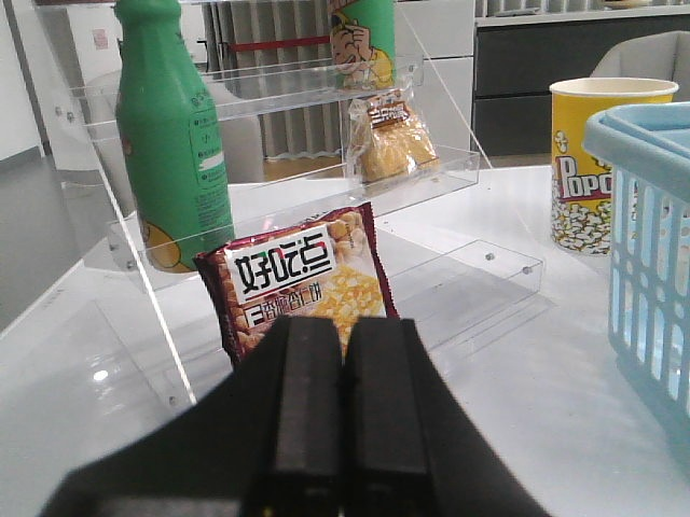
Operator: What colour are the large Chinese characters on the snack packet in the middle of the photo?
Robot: The large characters are black.
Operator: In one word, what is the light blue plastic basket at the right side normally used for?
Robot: Storage
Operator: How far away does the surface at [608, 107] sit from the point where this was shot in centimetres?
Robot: 51.3 cm
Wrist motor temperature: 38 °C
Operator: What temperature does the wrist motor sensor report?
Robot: The wrist motor sensor reports 38 °C.
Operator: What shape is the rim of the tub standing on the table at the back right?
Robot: The rim of the tub is round.
